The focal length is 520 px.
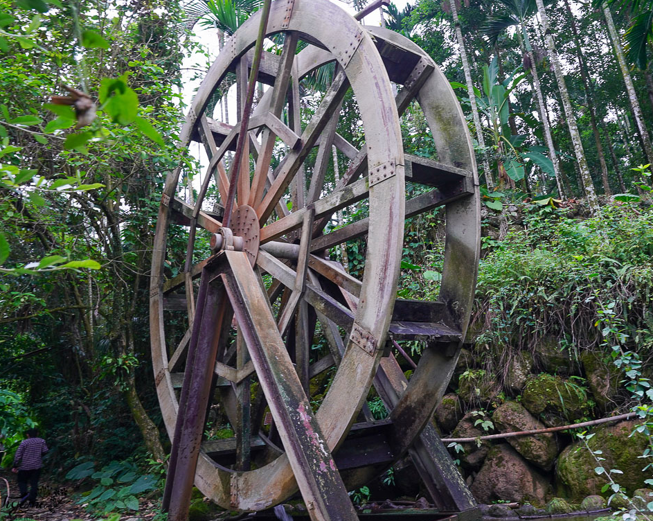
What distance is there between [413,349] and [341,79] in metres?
3.09

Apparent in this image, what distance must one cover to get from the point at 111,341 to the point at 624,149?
17.9 meters

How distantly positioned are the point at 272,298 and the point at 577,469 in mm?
3164

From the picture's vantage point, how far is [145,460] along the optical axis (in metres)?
6.02

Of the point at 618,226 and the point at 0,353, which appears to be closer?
the point at 618,226

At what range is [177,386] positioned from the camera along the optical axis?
5.45 metres

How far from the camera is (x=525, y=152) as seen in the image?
39.6 feet

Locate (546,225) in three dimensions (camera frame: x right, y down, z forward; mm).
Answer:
(2913, -465, 6898)

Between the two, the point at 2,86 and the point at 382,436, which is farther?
the point at 2,86

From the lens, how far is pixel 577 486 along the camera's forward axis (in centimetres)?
427

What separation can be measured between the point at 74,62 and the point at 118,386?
641 centimetres

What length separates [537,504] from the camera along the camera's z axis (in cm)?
440

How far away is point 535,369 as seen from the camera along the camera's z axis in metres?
5.11

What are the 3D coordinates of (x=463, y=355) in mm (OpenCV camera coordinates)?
(1440, 1000, 5461)

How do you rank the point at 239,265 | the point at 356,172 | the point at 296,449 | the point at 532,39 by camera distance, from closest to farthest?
the point at 296,449, the point at 239,265, the point at 356,172, the point at 532,39

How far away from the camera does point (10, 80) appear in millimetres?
4482

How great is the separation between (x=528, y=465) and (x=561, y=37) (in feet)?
52.6

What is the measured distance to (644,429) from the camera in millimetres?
2860

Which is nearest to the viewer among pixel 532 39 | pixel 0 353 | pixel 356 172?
pixel 356 172

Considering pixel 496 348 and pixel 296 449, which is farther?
pixel 496 348

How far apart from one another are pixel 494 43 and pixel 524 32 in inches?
30.7

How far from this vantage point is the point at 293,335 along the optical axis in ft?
17.4

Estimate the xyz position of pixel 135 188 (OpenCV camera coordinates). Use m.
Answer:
(-2.58, -0.98, 6.95)
